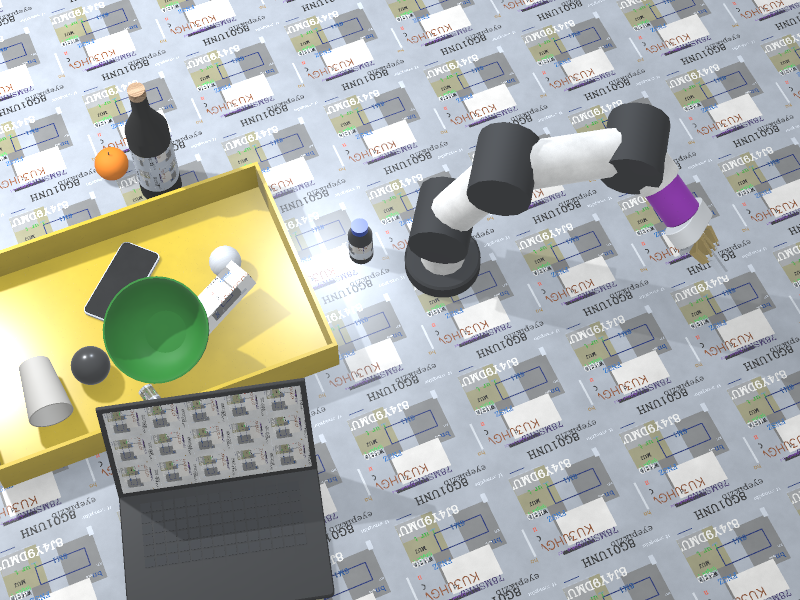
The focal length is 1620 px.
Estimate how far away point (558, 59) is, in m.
3.101
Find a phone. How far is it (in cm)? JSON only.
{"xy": [119, 275], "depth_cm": 287.4}
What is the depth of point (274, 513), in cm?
265.7
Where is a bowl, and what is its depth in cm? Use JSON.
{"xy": [155, 330], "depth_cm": 276.0}
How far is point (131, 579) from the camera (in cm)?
260.7
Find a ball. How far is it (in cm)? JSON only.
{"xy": [90, 365], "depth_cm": 273.0}
